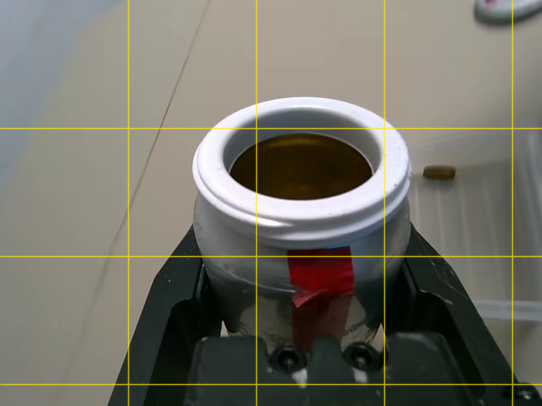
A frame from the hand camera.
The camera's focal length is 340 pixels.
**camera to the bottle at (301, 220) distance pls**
The camera is 6.4 cm from the bottle at (301, 220).

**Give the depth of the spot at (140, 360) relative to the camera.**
I'd estimate 6.5 cm.

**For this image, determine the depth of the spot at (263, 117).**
Depth: 8.9 cm.

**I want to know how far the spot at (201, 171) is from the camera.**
Around 7.5 cm.

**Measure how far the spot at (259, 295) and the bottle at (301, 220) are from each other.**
That's roughly 2.3 cm.

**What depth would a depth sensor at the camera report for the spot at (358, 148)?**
It's roughly 8.7 cm from the lens.

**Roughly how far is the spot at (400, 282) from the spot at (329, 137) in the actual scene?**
Approximately 4.2 cm.

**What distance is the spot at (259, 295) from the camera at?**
That's 7.5 cm.

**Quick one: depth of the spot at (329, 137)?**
Roughly 9.1 cm from the viewpoint.

